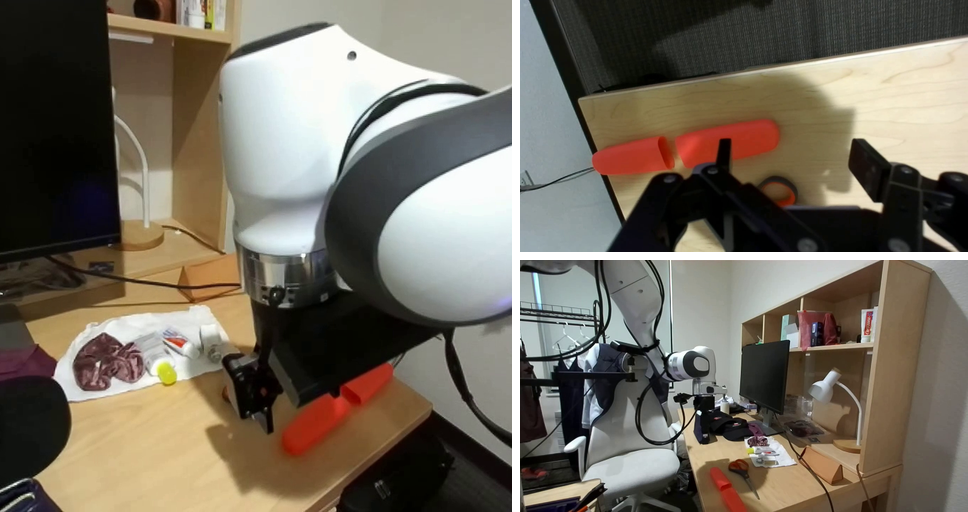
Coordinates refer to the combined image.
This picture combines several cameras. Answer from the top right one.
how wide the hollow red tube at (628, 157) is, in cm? 3.9
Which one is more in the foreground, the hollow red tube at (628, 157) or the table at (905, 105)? table
